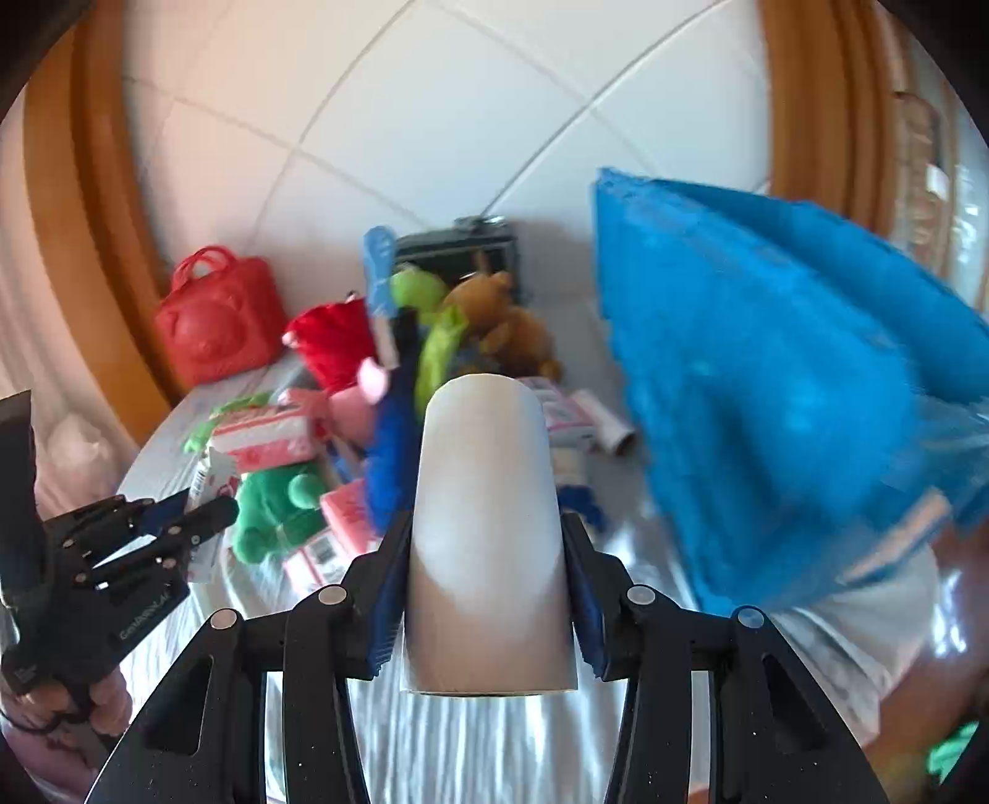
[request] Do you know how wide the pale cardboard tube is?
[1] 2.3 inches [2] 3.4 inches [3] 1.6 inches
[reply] 3
